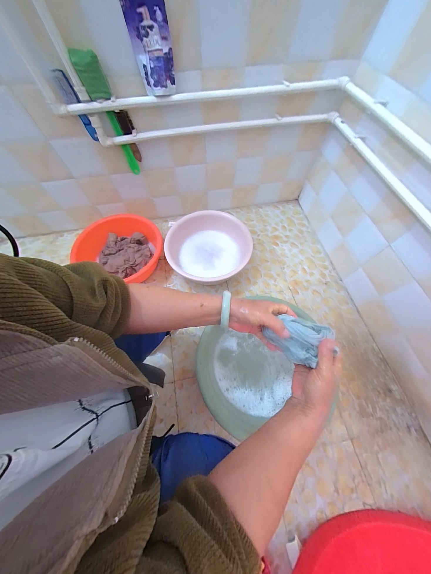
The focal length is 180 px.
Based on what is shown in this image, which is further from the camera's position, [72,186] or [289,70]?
[72,186]

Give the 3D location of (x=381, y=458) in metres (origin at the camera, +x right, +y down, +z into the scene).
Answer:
(0.571, 0.590, 0.630)

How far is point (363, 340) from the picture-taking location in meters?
0.79

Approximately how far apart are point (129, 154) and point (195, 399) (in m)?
1.05

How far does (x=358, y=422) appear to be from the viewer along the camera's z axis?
0.67 m

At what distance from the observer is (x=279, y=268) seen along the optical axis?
0.96 meters

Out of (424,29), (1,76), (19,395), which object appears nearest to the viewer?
(19,395)

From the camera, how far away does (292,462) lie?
0.26m

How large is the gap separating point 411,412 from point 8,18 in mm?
1687

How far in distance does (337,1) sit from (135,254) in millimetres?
1108

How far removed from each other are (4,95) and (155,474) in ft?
3.57

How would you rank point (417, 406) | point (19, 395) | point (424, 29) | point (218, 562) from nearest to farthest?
1. point (19, 395)
2. point (218, 562)
3. point (424, 29)
4. point (417, 406)

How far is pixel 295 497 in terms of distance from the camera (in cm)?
58.4

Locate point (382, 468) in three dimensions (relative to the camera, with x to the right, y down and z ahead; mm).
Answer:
(564, 611, 616)

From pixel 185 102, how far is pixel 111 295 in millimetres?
757

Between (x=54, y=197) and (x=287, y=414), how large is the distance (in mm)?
1243

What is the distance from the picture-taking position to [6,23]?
45.6 cm

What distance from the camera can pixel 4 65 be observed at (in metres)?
0.52

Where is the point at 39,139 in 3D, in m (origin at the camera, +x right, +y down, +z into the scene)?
(-0.672, -0.561, 0.698)

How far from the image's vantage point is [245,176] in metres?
0.98

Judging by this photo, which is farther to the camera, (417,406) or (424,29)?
(417,406)

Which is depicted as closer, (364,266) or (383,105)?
(383,105)

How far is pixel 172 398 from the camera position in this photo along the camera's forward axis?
0.71 meters
